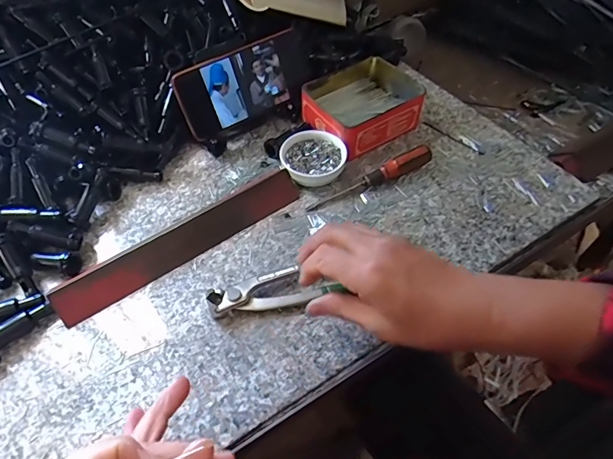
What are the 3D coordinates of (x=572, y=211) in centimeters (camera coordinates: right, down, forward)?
(27.5, -1.8, 45.5)

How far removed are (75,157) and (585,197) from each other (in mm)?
554

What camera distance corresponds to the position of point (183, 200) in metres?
0.460

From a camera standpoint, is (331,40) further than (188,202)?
Yes

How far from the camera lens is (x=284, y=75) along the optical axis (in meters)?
0.520

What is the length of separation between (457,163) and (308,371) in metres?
0.303

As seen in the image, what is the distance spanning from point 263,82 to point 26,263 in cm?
32.5

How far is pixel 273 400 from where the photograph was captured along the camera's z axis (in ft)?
1.088

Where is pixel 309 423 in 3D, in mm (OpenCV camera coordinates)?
(5, 443, 954)

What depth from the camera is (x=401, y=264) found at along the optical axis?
279mm

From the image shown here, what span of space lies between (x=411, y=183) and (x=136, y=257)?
0.303m

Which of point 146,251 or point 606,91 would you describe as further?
point 606,91

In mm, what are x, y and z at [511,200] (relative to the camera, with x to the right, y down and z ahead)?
(218, -31, 464)

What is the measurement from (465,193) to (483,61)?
0.995 feet

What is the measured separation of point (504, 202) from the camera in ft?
1.520

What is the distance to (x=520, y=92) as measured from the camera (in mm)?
631

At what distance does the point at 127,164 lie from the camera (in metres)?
0.476

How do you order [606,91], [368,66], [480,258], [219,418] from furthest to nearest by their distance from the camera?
[606,91], [368,66], [480,258], [219,418]

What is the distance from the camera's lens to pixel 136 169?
1.564ft

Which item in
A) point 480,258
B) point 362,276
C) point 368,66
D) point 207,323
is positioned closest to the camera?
point 362,276

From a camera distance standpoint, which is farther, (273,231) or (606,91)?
(606,91)

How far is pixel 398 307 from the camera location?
0.277m

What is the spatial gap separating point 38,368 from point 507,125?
60.8 centimetres
